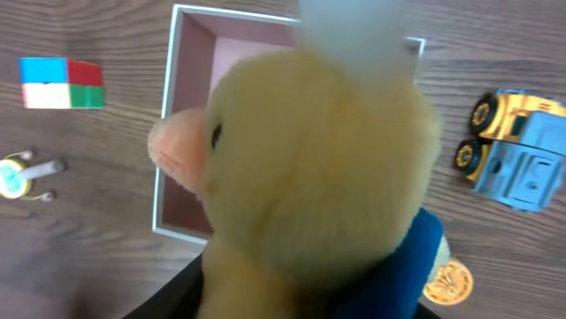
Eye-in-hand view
fingertip-to-cube at [62, 80] displacement: left 22 cm, up 2 cm, forward 22 cm
